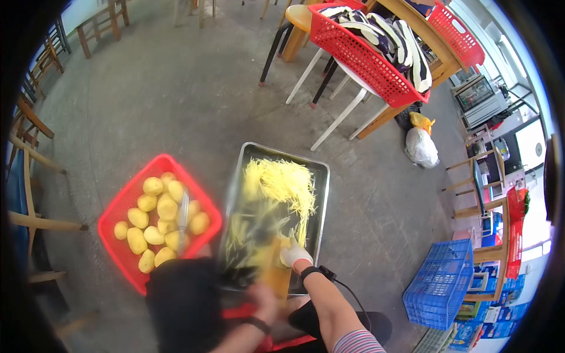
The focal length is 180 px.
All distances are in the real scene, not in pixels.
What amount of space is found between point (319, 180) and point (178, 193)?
1.796 feet

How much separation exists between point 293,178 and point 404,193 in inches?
29.86

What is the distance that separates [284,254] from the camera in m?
0.54

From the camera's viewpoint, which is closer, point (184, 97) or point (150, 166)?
point (150, 166)

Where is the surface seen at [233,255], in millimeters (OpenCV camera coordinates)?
(-175, 265, 582)

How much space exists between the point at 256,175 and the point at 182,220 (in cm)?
31.4

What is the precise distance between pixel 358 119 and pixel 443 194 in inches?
43.89

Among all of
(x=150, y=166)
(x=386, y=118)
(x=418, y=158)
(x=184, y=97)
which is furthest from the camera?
(x=418, y=158)

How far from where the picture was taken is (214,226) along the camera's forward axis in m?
0.51

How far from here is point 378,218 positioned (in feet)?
2.70

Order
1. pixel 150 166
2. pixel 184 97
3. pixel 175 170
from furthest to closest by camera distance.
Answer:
pixel 184 97 → pixel 175 170 → pixel 150 166

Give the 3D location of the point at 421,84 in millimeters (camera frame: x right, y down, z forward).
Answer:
(349, -240, 306)

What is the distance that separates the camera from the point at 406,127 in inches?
41.47

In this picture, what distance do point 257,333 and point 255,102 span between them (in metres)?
0.84

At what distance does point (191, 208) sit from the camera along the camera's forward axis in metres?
0.52

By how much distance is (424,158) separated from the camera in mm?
972

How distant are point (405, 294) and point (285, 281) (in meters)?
0.93

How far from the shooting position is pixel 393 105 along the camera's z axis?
417mm

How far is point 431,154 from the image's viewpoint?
37.20 inches

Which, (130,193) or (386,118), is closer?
(130,193)

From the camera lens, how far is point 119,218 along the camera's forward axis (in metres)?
0.40

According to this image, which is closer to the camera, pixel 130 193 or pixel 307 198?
pixel 130 193

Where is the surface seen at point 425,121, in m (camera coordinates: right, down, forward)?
(0.990, -0.410, 0.919)
